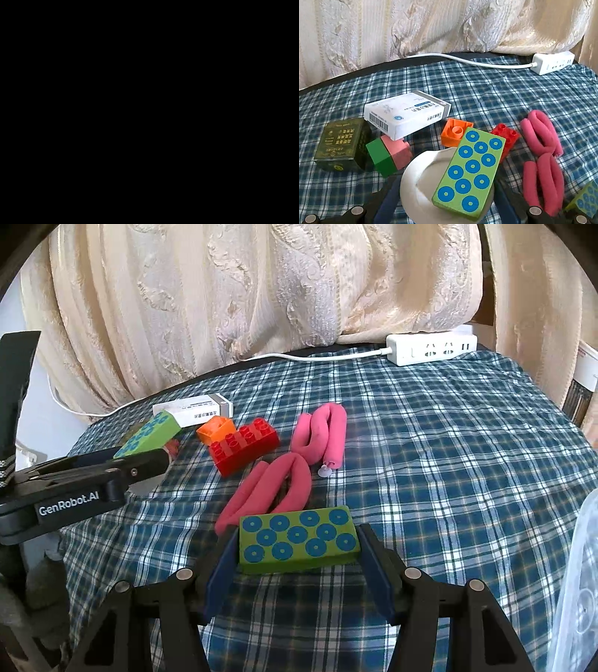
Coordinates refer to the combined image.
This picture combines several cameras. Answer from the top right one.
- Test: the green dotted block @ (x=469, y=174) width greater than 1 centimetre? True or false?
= True
